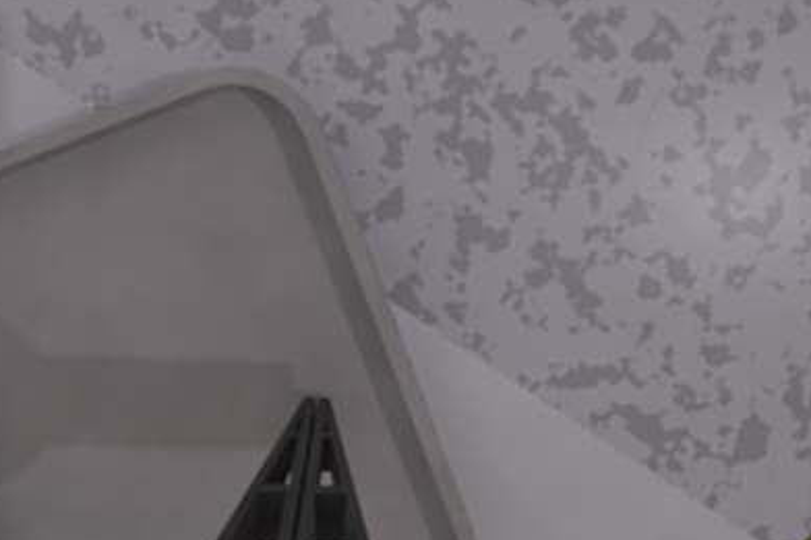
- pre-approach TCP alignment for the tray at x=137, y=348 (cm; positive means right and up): [-5.6, 1.8]
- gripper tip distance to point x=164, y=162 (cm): 8.8
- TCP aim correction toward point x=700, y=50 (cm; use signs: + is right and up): [11.2, 10.8]
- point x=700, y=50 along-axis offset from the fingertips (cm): 1.0
